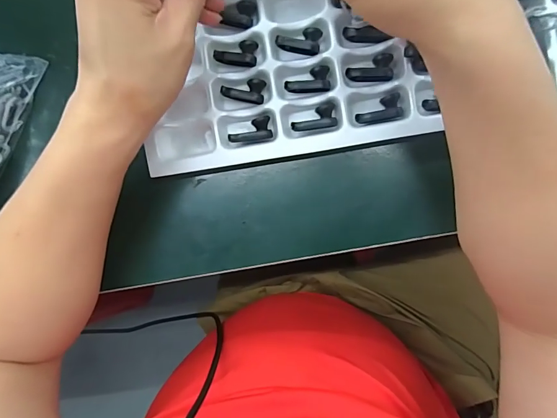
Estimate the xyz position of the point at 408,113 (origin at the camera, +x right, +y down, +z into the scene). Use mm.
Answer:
(99, -73, 288)

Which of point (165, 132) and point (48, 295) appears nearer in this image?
point (48, 295)

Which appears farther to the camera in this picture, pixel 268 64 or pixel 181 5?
pixel 268 64

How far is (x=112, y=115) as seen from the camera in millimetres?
237

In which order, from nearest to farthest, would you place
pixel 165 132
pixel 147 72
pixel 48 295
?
pixel 147 72 → pixel 48 295 → pixel 165 132

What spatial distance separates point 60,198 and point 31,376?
14.0cm

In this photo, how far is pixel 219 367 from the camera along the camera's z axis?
34.6 cm

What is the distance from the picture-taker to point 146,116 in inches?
9.72

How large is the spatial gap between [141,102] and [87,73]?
3.7cm

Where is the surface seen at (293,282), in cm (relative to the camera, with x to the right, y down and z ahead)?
(2.1, 10.3, 52.9)

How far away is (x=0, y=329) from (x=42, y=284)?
0.136 ft

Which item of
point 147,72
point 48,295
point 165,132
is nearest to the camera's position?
point 147,72

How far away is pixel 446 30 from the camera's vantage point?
18.6 centimetres

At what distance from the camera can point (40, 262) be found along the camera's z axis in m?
0.267

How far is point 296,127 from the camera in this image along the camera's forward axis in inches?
11.70

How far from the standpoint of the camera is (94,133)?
9.52 inches

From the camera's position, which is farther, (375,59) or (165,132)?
(165,132)

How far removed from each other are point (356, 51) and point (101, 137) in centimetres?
19.6

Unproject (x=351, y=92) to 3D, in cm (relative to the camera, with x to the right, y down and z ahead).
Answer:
(5.6, -9.0, 29.1)

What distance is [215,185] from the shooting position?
32.0cm

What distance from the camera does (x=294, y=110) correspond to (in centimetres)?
30.0

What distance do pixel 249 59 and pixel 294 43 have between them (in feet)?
0.126
